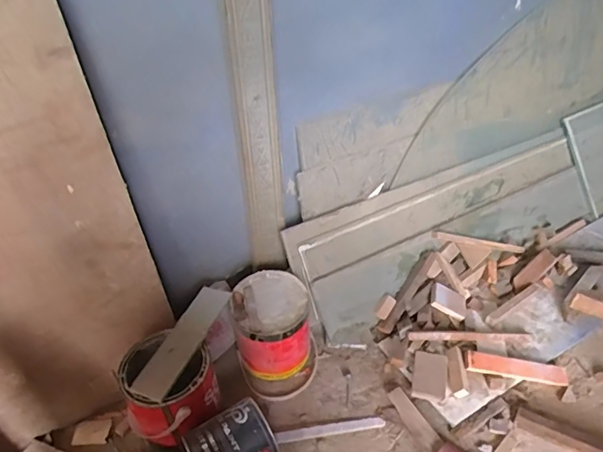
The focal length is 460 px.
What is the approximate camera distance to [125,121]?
0.761m

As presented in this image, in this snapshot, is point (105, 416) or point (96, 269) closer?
point (96, 269)

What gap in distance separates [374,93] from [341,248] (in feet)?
1.098

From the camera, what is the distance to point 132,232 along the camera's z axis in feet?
2.533

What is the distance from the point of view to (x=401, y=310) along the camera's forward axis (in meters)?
0.972

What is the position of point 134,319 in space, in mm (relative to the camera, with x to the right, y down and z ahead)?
(-304, 170, 835)

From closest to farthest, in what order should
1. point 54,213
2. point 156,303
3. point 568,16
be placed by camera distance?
1. point 54,213
2. point 156,303
3. point 568,16

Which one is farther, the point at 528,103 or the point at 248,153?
the point at 528,103

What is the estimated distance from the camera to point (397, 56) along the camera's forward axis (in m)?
0.959

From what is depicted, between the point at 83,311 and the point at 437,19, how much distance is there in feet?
2.935

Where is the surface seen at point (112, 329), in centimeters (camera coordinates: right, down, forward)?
(-33.7, 18.5, 82.1)

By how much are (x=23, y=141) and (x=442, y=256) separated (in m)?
0.838

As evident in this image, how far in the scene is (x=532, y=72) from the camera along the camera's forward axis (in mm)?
1141

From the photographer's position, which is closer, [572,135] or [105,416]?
[105,416]

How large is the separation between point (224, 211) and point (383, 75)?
0.455 m

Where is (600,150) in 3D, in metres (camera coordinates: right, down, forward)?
(0.836, -0.210, 1.285)

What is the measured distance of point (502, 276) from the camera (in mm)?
1064

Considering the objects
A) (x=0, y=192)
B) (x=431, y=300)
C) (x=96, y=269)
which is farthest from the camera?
(x=431, y=300)

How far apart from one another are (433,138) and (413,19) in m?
0.259

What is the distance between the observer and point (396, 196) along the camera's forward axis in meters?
1.043

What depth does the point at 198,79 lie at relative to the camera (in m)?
0.859

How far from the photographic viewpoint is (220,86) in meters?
0.945

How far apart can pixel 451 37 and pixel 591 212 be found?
0.653 metres
